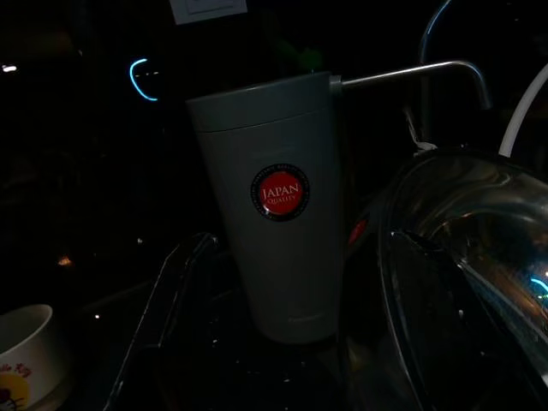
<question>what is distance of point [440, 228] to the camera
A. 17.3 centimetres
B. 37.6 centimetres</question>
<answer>A</answer>
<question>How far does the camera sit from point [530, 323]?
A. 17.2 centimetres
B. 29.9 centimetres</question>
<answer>A</answer>
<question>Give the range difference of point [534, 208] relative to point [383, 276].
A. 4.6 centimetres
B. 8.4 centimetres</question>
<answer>B</answer>
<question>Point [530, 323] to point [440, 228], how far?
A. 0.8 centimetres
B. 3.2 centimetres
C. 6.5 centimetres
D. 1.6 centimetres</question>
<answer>C</answer>
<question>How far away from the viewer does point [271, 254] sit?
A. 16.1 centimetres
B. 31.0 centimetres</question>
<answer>B</answer>
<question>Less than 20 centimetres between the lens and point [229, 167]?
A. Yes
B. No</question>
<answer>B</answer>
